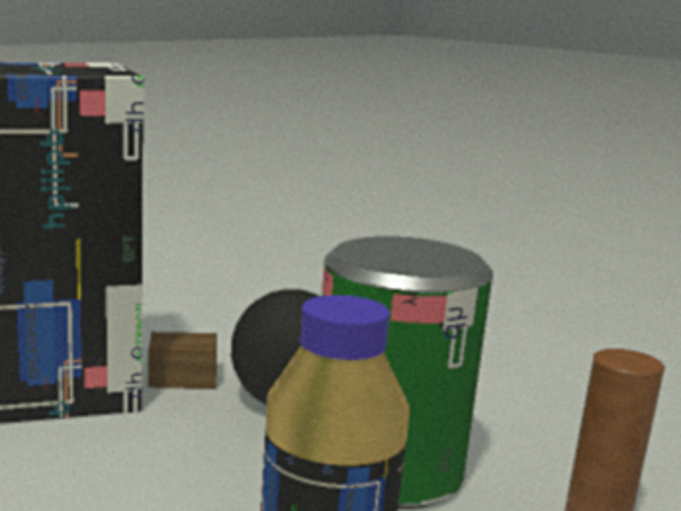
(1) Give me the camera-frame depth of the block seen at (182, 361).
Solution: 53.3 cm.
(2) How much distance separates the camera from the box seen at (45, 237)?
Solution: 45.7 cm.
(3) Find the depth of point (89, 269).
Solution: 47.0 cm.
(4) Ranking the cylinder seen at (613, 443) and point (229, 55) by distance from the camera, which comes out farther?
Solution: Point (229, 55).
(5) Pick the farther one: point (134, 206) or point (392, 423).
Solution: Point (134, 206).
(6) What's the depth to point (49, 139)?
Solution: 44.6 cm.
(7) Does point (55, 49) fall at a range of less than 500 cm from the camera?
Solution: Yep.
